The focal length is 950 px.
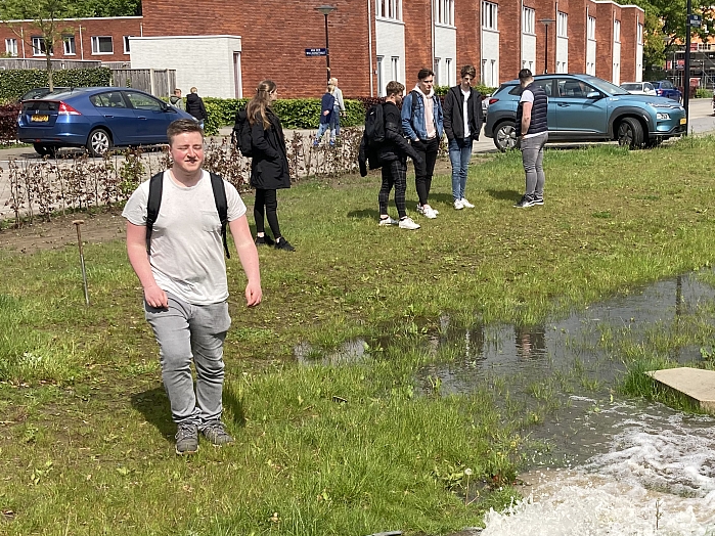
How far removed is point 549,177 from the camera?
632 inches

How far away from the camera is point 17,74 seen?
43.4 m

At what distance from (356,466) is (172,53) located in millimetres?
41243

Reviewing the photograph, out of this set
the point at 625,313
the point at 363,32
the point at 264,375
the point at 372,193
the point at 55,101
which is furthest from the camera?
the point at 363,32

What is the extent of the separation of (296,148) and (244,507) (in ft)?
43.6

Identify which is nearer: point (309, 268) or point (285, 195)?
point (309, 268)

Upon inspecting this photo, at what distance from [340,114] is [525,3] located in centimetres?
3868

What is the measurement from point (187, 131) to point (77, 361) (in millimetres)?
2234

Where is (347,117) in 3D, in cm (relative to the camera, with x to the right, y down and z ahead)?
(-34, -553, 3531)

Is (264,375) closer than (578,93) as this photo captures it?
Yes

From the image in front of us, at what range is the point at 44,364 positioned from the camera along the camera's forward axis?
630 centimetres

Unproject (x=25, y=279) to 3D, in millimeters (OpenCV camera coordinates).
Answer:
(-3037, 114, 9127)

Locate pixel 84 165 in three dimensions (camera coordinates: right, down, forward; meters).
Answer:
(-3.85, -1.45, 14.06)

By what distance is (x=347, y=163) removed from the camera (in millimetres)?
18340

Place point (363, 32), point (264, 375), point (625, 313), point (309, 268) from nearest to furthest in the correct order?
point (264, 375) < point (625, 313) < point (309, 268) < point (363, 32)

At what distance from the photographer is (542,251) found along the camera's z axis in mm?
10245

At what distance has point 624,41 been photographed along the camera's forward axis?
76.8 metres

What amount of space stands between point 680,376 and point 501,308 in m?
2.37

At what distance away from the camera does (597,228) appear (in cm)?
1148

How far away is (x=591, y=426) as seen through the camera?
17.2 ft

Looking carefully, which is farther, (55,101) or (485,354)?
(55,101)

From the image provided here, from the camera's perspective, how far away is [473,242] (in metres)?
10.7

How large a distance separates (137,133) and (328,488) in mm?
20836
